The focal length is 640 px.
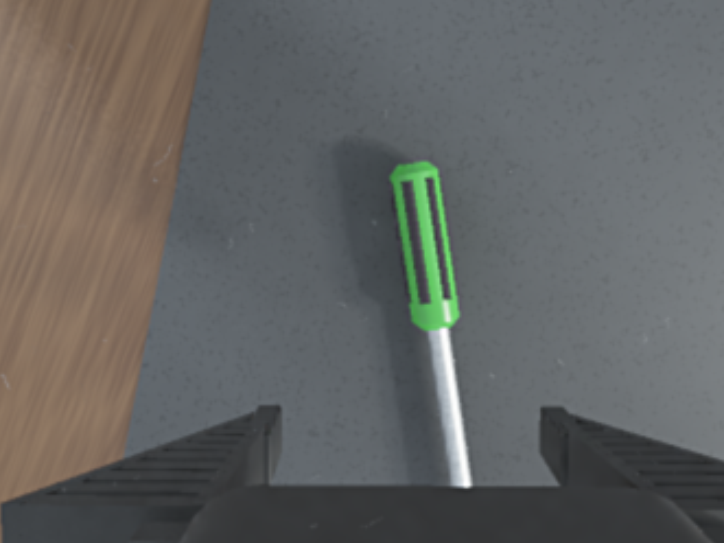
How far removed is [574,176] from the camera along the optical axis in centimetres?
21.8

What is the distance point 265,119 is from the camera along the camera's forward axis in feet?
0.71

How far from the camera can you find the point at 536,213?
0.722 ft

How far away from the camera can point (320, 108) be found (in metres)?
0.22

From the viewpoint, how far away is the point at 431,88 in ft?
0.70

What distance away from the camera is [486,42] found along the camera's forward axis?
211 mm

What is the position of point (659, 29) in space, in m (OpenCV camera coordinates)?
(0.100, -0.081, 0.208)

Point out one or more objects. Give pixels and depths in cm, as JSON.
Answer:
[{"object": "screwdriver", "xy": [431, 294], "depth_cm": 21.0}]

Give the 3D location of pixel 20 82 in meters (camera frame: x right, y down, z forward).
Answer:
(-0.120, -0.067, 0.219)

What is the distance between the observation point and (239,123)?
0.715ft

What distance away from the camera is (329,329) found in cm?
22.9

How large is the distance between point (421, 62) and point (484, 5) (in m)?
0.03
